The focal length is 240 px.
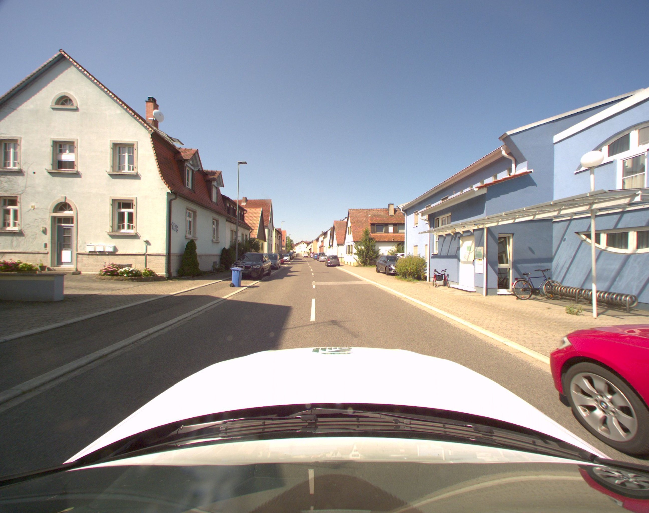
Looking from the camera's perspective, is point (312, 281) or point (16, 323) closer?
point (16, 323)

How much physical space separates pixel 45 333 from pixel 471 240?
1273cm

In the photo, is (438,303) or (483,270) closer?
(438,303)

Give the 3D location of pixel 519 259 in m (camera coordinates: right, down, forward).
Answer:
(6.99, 0.15, 8.90)

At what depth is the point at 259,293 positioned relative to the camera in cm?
1000

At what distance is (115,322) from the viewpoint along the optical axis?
5.42 metres

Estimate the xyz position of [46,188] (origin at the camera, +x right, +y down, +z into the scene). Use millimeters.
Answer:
(-14208, -3313, 12200)

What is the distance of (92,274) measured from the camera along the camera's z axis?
12.2 meters

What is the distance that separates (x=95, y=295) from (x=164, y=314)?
13.8 ft

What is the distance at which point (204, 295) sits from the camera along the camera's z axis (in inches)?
356

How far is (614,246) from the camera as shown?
290 inches

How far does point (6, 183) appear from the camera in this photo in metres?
12.1

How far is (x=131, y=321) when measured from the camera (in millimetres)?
5513

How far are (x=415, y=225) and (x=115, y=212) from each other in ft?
64.1

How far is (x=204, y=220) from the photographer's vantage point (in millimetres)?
17197

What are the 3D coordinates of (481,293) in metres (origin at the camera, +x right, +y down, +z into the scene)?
(5.71, 1.43, 9.09)

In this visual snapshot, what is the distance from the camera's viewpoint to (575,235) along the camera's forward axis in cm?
812

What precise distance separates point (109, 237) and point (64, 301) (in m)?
6.57

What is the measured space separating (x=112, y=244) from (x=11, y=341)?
10.1m

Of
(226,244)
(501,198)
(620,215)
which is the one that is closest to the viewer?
(620,215)

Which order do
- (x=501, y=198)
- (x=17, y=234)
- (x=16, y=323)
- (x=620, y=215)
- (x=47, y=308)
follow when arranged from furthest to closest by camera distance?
(x=17, y=234) → (x=501, y=198) → (x=620, y=215) → (x=47, y=308) → (x=16, y=323)

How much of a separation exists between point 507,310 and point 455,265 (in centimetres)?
470

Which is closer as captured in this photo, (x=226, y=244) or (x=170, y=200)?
(x=170, y=200)
